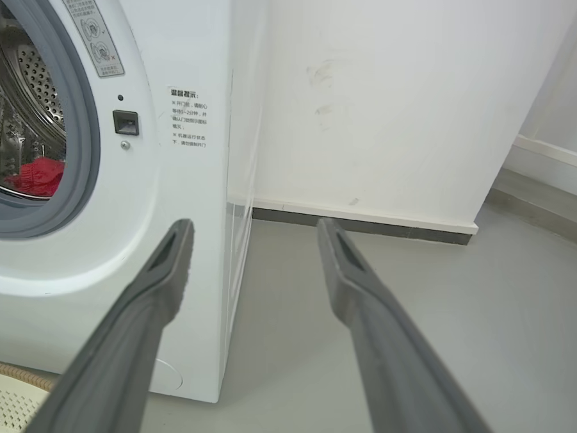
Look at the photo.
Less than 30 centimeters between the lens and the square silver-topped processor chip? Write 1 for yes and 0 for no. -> not in frame
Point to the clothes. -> (x=38, y=176)
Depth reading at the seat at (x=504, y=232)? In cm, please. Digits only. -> not in this picture
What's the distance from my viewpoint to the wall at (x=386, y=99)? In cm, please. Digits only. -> 83.8
